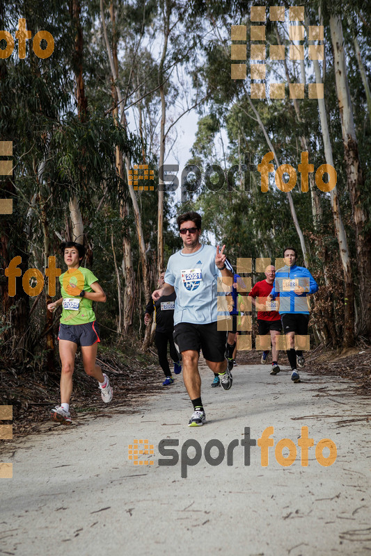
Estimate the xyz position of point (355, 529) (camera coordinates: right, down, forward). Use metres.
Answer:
(0.77, 1.14, 2.66)

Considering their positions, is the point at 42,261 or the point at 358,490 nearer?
the point at 358,490

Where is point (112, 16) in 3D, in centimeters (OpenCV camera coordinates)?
(-260, -934, 2103)

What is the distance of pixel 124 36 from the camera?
74.3 feet

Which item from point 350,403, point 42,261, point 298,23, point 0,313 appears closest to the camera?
point 350,403

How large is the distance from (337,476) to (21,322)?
5.64 m

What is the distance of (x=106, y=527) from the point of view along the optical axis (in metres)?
2.87

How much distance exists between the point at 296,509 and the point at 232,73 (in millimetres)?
21384

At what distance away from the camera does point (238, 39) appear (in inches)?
840

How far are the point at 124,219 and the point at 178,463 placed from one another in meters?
12.8

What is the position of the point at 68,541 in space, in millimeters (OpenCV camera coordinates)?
(-538, 1211, 2713)

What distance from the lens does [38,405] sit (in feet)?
22.5

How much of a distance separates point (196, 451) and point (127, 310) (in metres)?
17.5

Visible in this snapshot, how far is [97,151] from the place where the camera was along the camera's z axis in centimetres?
946

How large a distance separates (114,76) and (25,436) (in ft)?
58.0

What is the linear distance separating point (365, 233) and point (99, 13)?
13.4 m

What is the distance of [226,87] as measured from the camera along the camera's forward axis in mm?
22469

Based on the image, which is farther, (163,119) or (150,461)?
(163,119)

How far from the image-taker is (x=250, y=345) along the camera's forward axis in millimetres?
26812

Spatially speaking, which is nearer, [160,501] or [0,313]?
[160,501]

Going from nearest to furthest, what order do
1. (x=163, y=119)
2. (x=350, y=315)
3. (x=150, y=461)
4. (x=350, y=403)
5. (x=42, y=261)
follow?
(x=150, y=461)
(x=350, y=403)
(x=42, y=261)
(x=350, y=315)
(x=163, y=119)

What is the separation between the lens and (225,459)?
4.09m

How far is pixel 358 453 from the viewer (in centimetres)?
403
